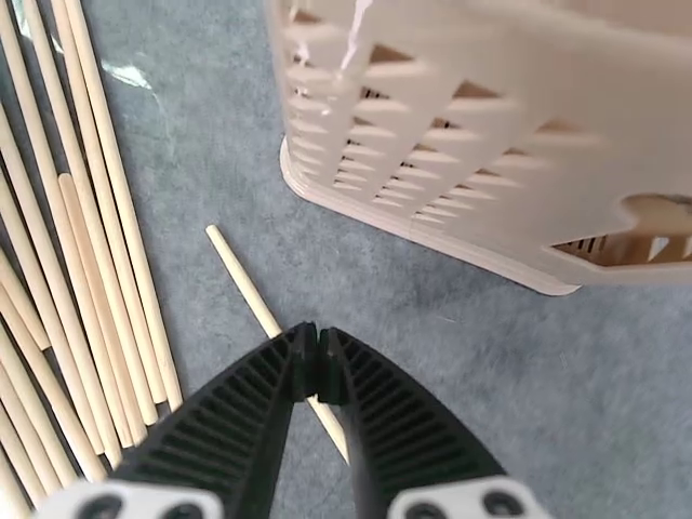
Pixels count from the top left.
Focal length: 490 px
distance from the lone chopstick at column 243, row 276 to the spot at column 649, row 265 ... 14.4 cm.
distance from the spot at column 610, row 429 to the spot at column 375, row 388 ... 16.0 cm.
distance from the spot at column 39, row 411 to the spot at column 649, row 396 ... 25.5 cm.
